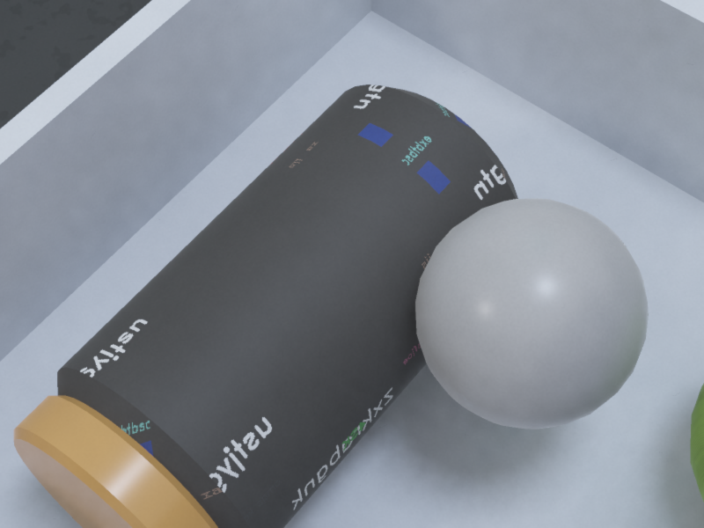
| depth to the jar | 314 mm |
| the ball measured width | 55 mm |
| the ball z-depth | 292 mm |
